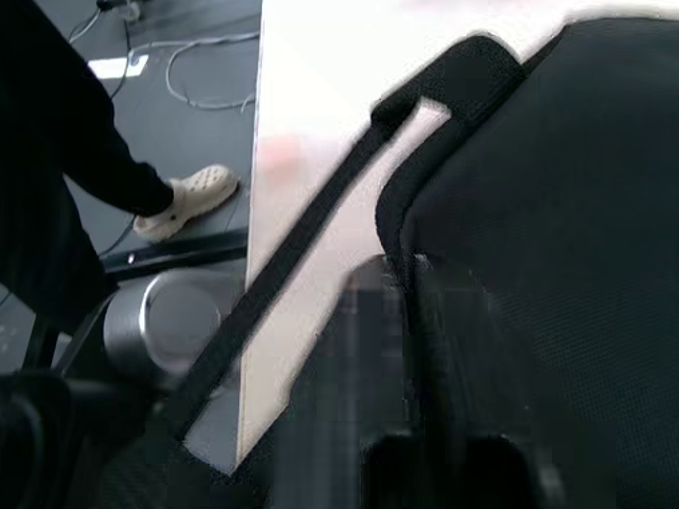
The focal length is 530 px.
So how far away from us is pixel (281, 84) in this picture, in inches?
That's 11.3 inches.
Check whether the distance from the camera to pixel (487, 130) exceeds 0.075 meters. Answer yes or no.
Yes.
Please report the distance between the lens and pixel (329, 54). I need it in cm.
About 28.8 centimeters from the camera.
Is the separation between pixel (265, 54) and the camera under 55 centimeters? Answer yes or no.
Yes.
